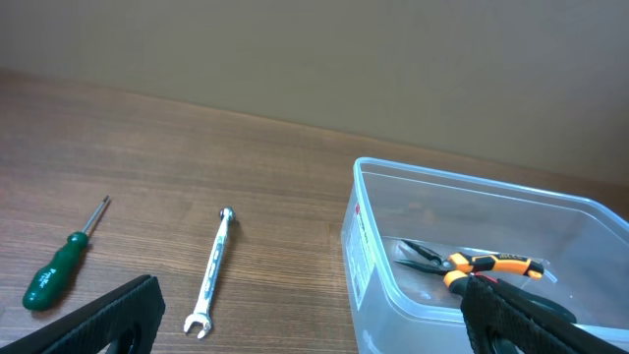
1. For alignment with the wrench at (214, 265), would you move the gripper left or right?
left
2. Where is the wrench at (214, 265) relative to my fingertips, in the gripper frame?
left by 9.1 cm, then down by 12.6 cm, then forward by 15.2 cm
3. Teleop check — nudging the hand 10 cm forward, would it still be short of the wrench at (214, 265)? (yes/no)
yes
